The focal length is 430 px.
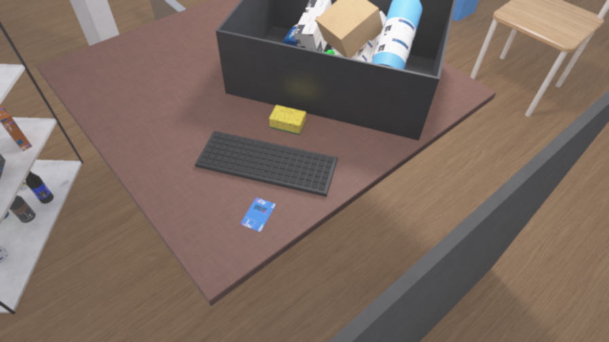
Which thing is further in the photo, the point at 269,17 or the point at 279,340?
the point at 279,340

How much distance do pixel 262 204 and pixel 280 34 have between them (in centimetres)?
73.2

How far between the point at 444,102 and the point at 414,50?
0.244 meters

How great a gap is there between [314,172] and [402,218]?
987 millimetres

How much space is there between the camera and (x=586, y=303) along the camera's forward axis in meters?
1.732

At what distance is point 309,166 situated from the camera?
1123 millimetres

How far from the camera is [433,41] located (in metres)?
1.397

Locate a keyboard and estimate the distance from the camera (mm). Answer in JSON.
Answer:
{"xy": [268, 163], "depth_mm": 1124}

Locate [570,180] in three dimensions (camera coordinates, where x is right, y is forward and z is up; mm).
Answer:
(1332, 2136, -49)

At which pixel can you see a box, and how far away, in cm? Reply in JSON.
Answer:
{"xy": [350, 25], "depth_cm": 114.5}

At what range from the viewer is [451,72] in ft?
4.621

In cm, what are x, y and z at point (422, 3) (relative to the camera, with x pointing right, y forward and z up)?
(36.4, 131.6, 51.9)

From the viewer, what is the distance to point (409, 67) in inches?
55.79

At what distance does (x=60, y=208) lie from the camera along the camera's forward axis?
1.961 metres

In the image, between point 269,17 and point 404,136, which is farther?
point 269,17

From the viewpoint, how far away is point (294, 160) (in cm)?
113.2

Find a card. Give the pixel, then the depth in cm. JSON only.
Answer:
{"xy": [257, 214], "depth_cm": 104.1}

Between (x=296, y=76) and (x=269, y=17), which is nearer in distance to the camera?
(x=296, y=76)

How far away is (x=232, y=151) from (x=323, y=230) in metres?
0.885

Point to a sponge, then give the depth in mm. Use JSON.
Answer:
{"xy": [287, 119], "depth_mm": 1195}

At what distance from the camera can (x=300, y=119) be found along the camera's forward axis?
1198 mm
